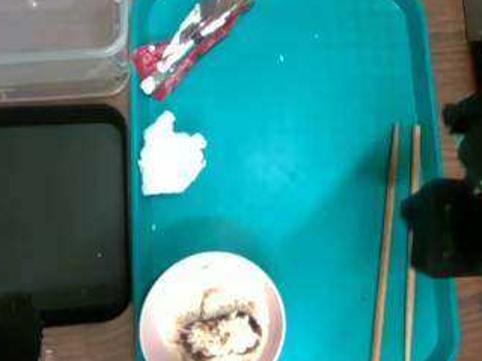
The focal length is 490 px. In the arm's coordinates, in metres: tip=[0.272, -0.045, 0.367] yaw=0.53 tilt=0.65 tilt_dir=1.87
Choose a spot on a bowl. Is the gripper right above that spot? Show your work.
Bowl: pixel (211, 271)
Where the gripper would land: (205, 252)
Error right in the image ≈ 0.007 m
Error up in the image ≈ -0.017 m
Image right, in the arm's axes = (cos(yaw), sin(yaw)) = (cos(0.53), sin(0.53)) = (0.863, 0.506)
Image up, in the arm's axes = (-sin(yaw), cos(yaw)) = (-0.506, 0.863)
Move = error right · image right + error up · image up = 0.007 · (0.863, 0.506) + (-0.017) · (-0.506, 0.863) = (0.015, -0.011) m
Target = tip + move = (0.272, -0.045) + (0.015, -0.011) = (0.287, -0.056) m
Distance to move = √(0.015² + (-0.011)²) = 0.019 m
Lined up (within 0.02 m)? 0.019 < 0.02, so yes
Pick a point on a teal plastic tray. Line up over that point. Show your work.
Teal plastic tray: pixel (295, 97)
Where the gripper would land: (205, 252)
Error right in the image ≈ 0.087 m
Error up in the image ≈ 0.153 m
Image right, in the arm's axes = (cos(yaw), sin(yaw)) = (cos(0.53), sin(0.53)) = (0.863, 0.506)
Image up, in the arm's axes = (-sin(yaw), cos(yaw)) = (-0.506, 0.863)
Move = error right · image right + error up · image up = 0.087 · (0.863, 0.506) + 0.153 · (-0.506, 0.863) = (-0.002, 0.176) m
Target = tip + move = (0.272, -0.045) + (-0.002, 0.176) = (0.270, 0.131) m
Distance to move = √((-0.002)² + 0.176²) = 0.176 m
Lined up before the move (within 0.02 m)? 0.176 ≥ 0.02, so no
